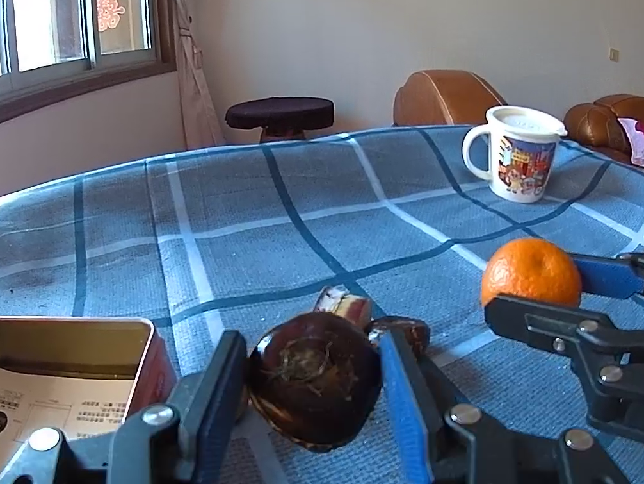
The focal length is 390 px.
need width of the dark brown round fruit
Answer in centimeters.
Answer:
That'd be about 4.1 centimeters.
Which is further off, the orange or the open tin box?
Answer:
My answer is the open tin box.
